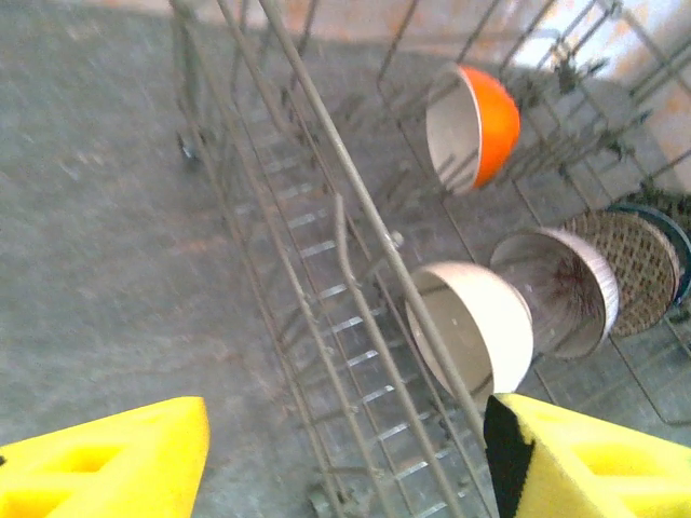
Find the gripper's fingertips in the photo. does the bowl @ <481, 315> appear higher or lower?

higher

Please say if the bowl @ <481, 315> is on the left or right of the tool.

right

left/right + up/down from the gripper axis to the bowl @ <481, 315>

right 88 millimeters, down 81 millimeters

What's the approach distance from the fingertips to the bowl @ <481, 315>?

165 millimeters

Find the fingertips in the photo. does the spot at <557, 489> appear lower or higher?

lower

